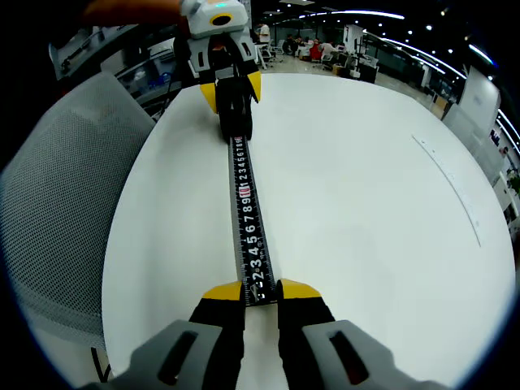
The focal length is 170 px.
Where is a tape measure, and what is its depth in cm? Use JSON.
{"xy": [252, 251], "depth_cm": 12.8}
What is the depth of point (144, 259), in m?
0.14
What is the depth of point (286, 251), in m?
0.14
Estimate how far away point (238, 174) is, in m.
0.18
